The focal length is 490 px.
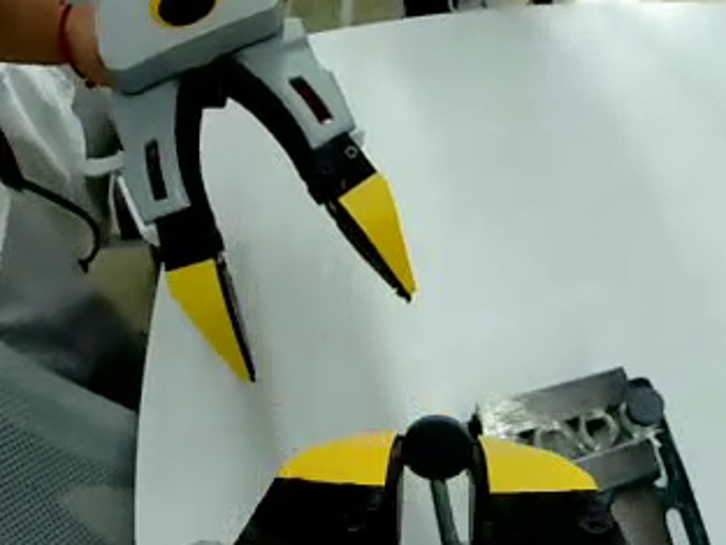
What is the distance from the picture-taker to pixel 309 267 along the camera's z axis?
1.165 feet

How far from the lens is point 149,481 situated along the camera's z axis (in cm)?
27.4

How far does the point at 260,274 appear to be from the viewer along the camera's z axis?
0.358m

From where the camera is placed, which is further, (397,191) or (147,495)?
(397,191)

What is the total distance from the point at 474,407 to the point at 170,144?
0.698ft

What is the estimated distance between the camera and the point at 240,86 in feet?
0.661

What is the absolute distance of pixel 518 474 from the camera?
0.091 meters

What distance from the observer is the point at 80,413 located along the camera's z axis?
27.4 cm

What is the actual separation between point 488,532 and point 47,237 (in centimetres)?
38.1

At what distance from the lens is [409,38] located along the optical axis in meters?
0.541

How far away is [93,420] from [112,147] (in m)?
0.728

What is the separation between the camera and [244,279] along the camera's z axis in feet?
1.173

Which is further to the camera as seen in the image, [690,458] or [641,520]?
[690,458]

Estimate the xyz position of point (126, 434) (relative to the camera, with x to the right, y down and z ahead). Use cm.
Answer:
(-16.4, 11.5, 29.9)

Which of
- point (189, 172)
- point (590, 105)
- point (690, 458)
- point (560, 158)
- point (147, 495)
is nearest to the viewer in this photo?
point (189, 172)

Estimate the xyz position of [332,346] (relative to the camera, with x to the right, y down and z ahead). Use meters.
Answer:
(-0.020, 0.048, 0.314)

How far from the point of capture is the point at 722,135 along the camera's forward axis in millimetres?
369

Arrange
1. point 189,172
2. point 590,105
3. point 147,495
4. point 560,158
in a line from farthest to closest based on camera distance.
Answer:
1. point 590,105
2. point 560,158
3. point 147,495
4. point 189,172

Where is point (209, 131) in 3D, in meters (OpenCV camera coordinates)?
(-0.163, -0.142, 0.480)

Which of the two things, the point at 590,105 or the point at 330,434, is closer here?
the point at 330,434

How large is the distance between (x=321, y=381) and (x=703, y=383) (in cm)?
24.1

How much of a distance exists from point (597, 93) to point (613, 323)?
266mm

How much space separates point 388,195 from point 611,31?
19.97 inches
